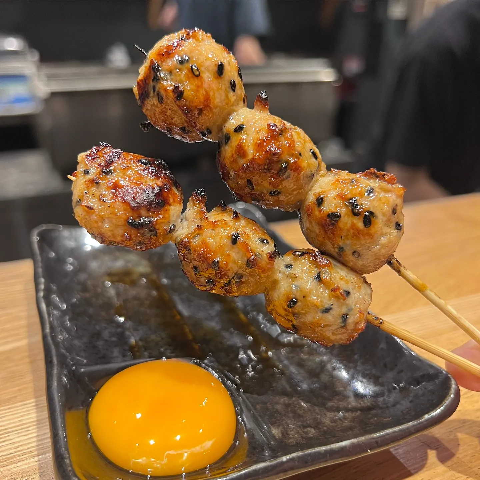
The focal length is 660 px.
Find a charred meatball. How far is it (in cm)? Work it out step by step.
Position in the image: (267, 158)
Edge pixels: (230, 116), (303, 198)
Span in pixels = √((303 - 230)² + (198 - 116)²) = 110 px
True span ≈ 3.2 cm
Distance from the camera = focal length · true span / span in pixels = 660 · 3.2 / 110 = 19.2 cm
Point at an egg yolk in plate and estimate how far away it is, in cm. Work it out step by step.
Position in the image: (163, 418)
Edge pixels: (88, 418), (235, 417)
Span in pixels = √((235 - 88)² + (418 - 417)²) = 147 px
True span ≈ 4.4 cm
Distance from the camera = focal length · true span / span in pixels = 660 · 4.4 / 147 = 19.8 cm
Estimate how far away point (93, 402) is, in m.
0.20
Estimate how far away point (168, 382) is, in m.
0.21
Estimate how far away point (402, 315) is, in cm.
26.9
